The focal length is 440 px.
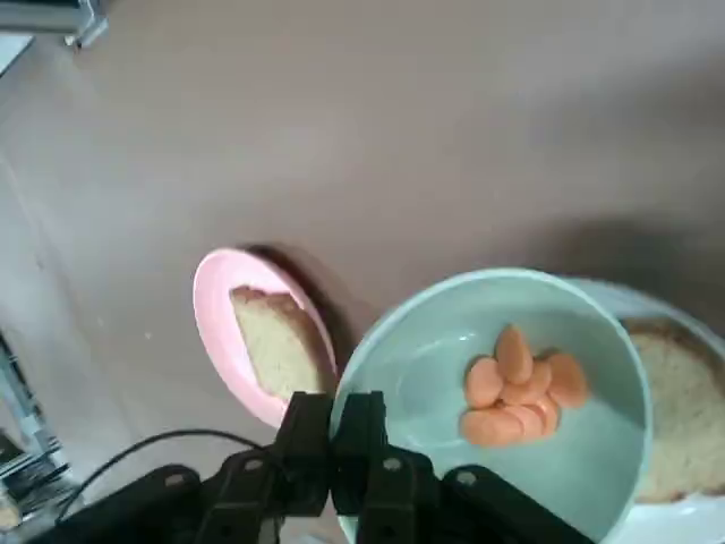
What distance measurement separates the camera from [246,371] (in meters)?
0.494

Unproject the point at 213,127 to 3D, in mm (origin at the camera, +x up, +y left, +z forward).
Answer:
(136, 139, 398)

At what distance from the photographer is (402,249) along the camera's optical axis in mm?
319

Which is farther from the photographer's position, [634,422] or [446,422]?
[446,422]

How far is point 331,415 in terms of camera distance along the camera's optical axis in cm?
13.0

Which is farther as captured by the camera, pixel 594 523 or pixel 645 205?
pixel 645 205

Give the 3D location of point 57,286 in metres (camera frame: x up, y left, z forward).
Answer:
(-0.019, 0.602, 0.846)

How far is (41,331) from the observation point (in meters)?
1.054

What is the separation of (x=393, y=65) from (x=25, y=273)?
103.5cm

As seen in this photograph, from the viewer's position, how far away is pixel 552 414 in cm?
17.3

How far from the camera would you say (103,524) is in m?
0.084

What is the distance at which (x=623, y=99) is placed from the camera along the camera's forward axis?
208 mm

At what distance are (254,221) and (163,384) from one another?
42.3 centimetres

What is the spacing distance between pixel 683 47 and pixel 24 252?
43.44 inches

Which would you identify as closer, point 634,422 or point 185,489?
point 185,489

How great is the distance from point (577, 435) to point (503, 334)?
1.85 inches

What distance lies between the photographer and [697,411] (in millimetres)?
213
